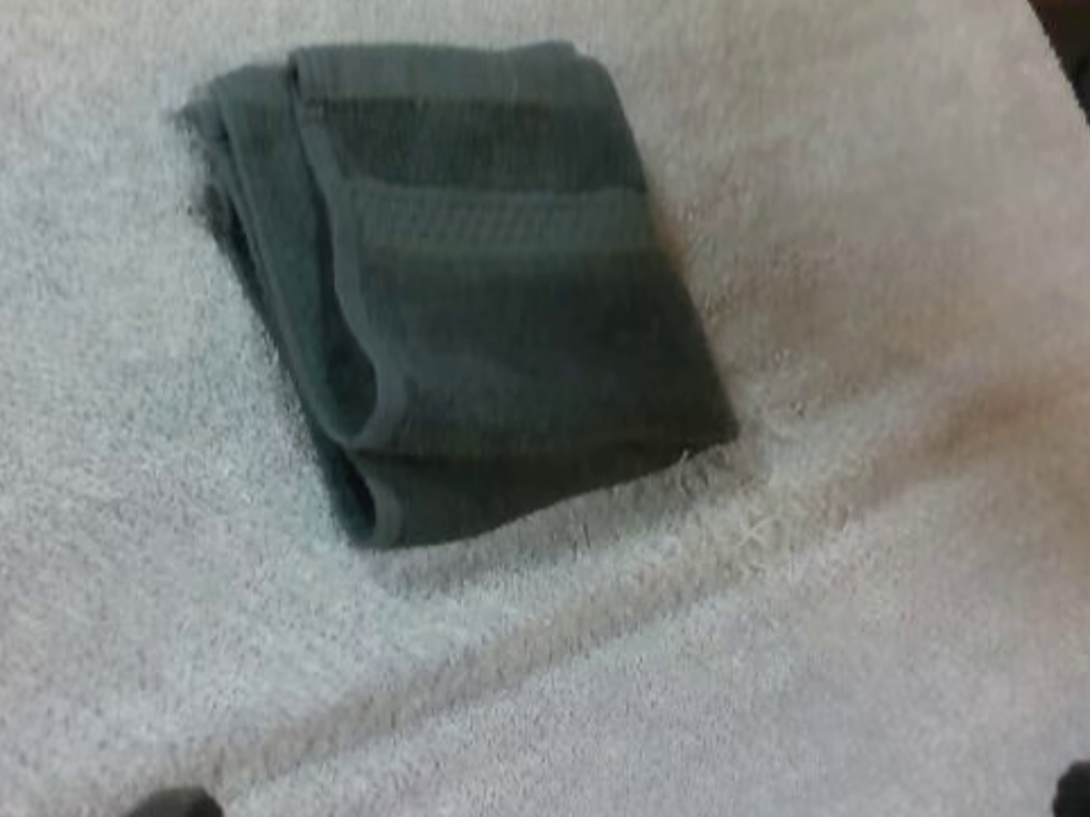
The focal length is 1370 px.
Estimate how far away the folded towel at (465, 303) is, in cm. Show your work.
Actual span ≈ 15.9 cm
Edge pixels: (373, 45), (539, 507)
Span in pixels = √((539 − 373)² + (507 − 45)²) = 491 px
Depth = focal length × actual span ÷ span in pixels = 1370 × 15.9 ÷ 491 = 44.4 cm
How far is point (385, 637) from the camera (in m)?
0.41
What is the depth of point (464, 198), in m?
0.45
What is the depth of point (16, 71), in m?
0.39
